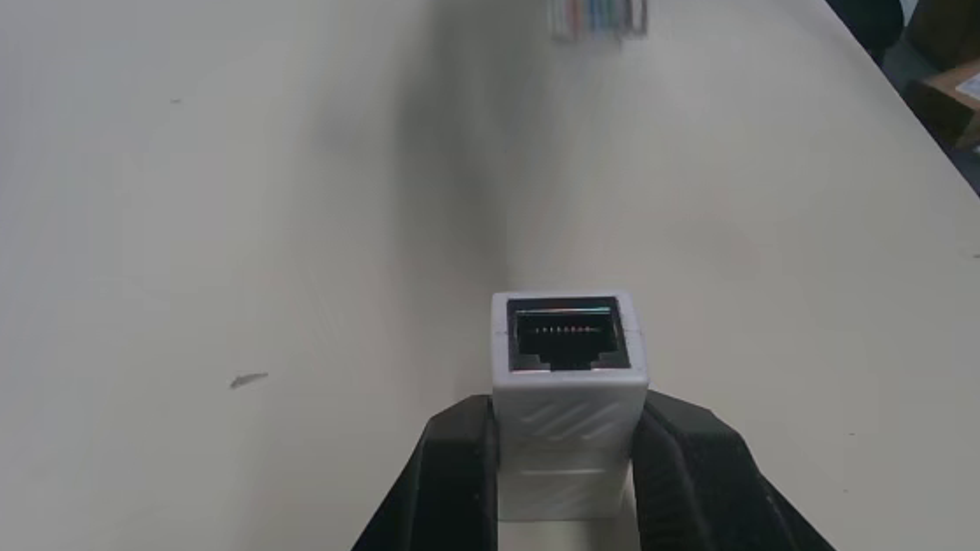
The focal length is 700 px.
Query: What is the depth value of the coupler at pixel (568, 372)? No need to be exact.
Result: It's roughly 9 centimeters from the lens.
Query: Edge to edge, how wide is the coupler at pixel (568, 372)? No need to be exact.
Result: Around 2 centimeters, I'd say.
